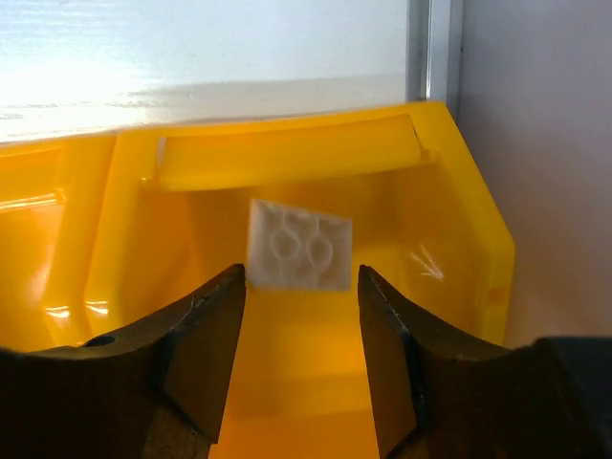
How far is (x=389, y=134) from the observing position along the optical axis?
0.133 meters

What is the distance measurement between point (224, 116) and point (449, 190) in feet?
0.323

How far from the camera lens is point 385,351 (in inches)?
3.37

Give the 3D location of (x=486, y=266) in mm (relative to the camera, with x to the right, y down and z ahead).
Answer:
(51, 11, 111)

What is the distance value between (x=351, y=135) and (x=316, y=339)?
0.114m

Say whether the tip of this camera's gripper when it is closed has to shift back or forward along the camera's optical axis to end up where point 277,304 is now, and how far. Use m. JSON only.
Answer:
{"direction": "forward", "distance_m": 0.041}

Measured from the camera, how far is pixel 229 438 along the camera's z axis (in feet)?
0.683

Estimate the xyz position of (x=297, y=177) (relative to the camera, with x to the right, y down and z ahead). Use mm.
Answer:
(-5, -17, 129)

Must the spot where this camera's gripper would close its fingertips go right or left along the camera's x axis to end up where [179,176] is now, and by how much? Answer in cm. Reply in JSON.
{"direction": "left", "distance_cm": 3.9}

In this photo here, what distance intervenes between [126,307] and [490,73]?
0.544 ft

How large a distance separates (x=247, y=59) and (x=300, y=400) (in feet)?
0.582

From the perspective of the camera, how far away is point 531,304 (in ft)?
0.488

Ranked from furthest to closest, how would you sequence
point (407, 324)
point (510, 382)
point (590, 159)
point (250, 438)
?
point (250, 438) > point (590, 159) > point (407, 324) > point (510, 382)

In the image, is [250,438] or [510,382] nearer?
[510,382]

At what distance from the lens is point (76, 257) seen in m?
0.107

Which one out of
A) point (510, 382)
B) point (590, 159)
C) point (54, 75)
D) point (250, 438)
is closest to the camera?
point (510, 382)

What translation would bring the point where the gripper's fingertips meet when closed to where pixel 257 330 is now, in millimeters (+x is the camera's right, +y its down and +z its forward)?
(-23, 35, 45)

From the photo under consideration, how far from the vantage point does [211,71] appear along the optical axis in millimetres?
155

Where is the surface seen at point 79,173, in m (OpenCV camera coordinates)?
(-0.077, -0.018, 0.123)

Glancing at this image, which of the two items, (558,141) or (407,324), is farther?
(558,141)

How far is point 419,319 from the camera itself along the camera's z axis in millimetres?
90

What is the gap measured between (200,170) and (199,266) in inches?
2.53

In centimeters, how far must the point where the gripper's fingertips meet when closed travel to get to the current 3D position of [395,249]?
5.7

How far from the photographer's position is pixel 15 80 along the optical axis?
15.0 centimetres

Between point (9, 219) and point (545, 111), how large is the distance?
0.626 ft

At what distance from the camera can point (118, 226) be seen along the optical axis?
0.112 meters

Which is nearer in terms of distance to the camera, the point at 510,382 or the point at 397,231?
the point at 510,382
